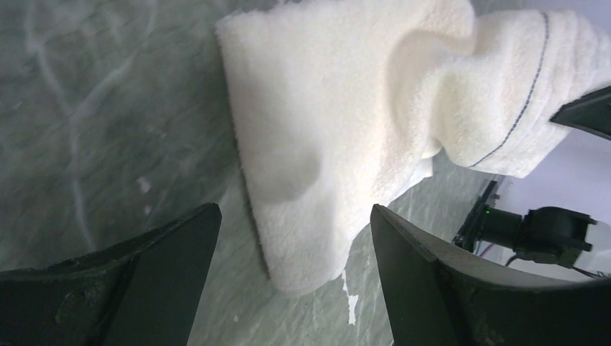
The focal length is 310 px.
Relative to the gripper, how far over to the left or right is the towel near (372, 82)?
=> Right 4.9 cm.
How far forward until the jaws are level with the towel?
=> 9.3 cm.
